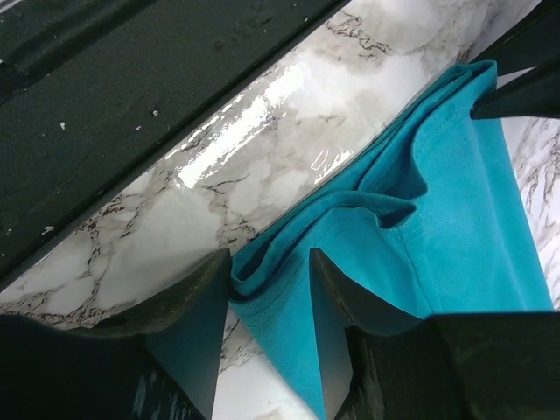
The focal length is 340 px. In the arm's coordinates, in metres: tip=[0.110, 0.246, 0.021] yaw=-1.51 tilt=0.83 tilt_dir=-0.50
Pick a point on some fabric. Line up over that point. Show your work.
Fabric: pixel (451, 231)
Spot straight below the gripper: (264, 254)
Offset right in the image ~ 0.123 m
Offset up in the image ~ -0.005 m (measured parallel to the ground, though from here the point appears above the landing spot)
Image right, in the arm's axes = (cos(yaw), sin(yaw)) = (cos(-1.51), sin(-1.51)) = (0.061, -0.998)
Image up, in the arm's axes = (-sin(yaw), cos(yaw)) = (0.998, 0.061)
Move = offset right * image right + offset up * image up = 0.123 * (0.061, -0.998) + (-0.005) * (0.998, 0.061) = (0.003, -0.123) m
Target = tip + move = (0.110, 0.246) + (0.003, -0.123) = (0.113, 0.123) m
Distance to move = sqrt(0.003**2 + (-0.123)**2) = 0.123 m
Already lined up (within 0.02 m)? 0.123 >= 0.02, so no
